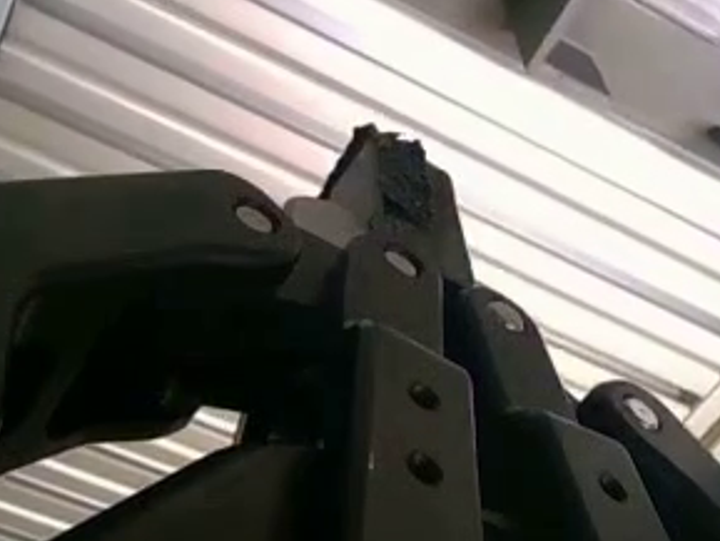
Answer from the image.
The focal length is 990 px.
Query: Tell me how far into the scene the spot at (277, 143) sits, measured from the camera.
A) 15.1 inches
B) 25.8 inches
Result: A)
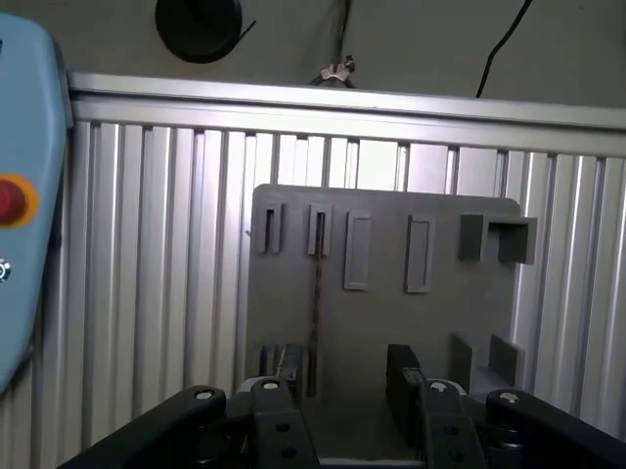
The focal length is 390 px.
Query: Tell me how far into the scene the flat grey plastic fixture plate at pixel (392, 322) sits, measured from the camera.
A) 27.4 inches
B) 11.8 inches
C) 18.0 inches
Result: B)
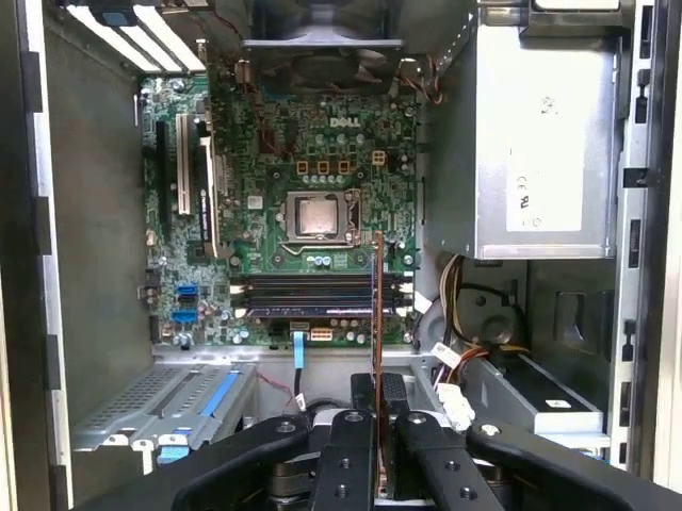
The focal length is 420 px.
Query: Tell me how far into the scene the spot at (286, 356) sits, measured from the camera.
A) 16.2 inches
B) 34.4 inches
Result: A)
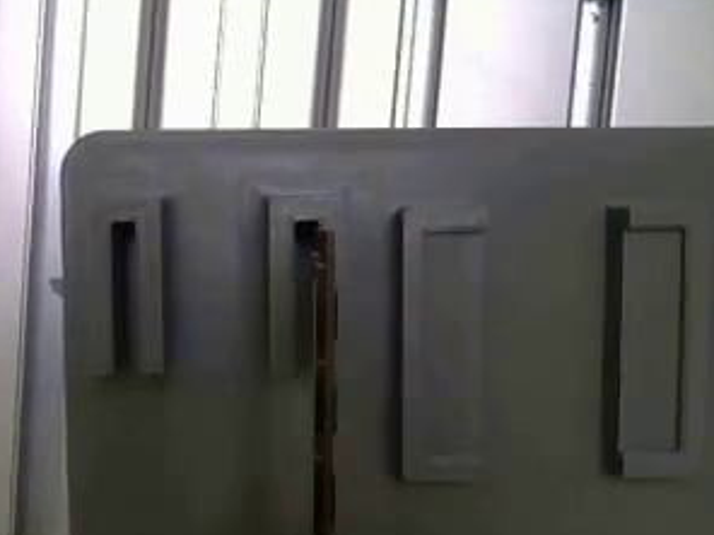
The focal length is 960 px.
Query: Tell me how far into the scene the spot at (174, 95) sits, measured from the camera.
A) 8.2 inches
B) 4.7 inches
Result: A)
